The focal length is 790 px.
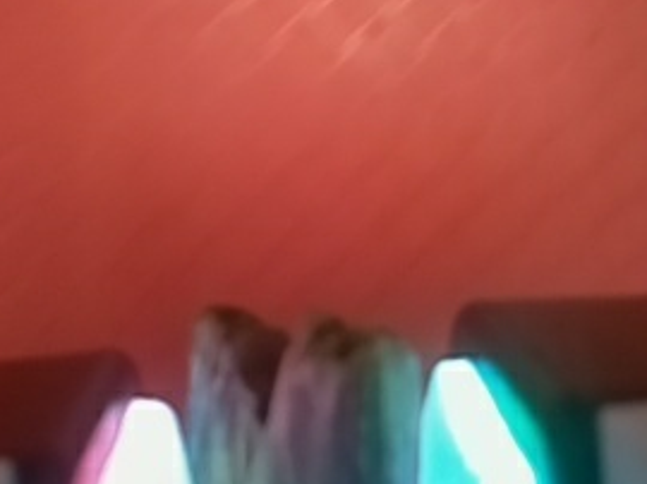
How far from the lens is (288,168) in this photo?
0.438 ft

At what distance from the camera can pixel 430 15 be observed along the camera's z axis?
0.424 feet

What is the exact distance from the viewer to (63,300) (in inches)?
5.42

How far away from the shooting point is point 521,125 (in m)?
0.133

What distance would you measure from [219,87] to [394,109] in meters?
0.030

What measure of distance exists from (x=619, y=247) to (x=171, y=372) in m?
0.080

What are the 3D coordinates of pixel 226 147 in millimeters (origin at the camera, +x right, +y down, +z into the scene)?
(-16, -16, 133)

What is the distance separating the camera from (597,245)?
0.450ft

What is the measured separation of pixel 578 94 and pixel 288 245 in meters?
0.055

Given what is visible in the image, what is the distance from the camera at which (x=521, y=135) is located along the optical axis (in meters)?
0.133

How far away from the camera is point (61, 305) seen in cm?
13.8

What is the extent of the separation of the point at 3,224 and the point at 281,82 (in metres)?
0.054

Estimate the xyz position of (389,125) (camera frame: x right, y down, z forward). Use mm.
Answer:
(11, -19, 133)

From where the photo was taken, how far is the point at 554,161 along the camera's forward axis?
13.4 cm

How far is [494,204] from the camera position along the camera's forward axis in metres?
0.136

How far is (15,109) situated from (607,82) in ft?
0.331

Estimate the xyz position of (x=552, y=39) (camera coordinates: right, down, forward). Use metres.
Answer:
(0.039, -0.034, 0.130)
